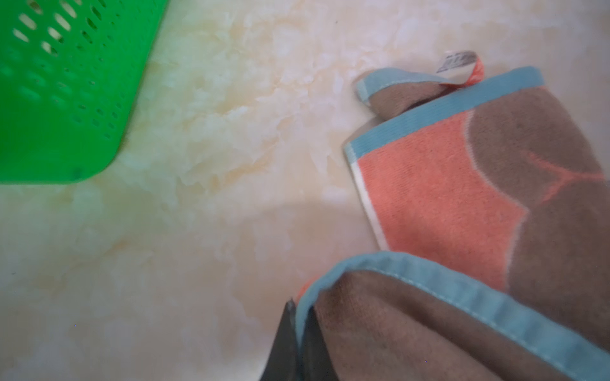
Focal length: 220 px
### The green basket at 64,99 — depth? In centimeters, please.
10.8

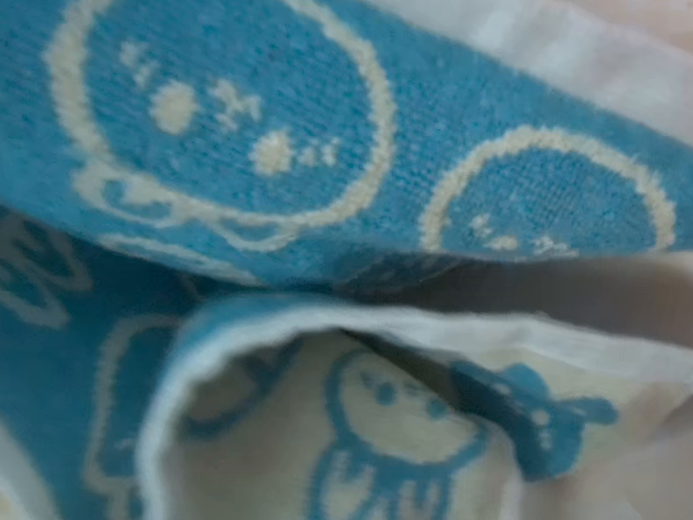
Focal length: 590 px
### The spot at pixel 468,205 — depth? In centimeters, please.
10.4

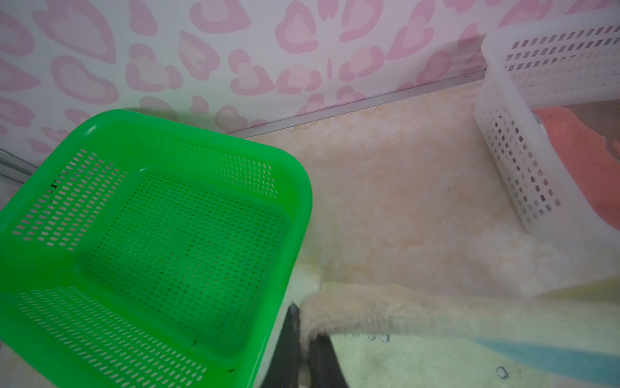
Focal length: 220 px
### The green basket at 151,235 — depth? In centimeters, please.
33.5

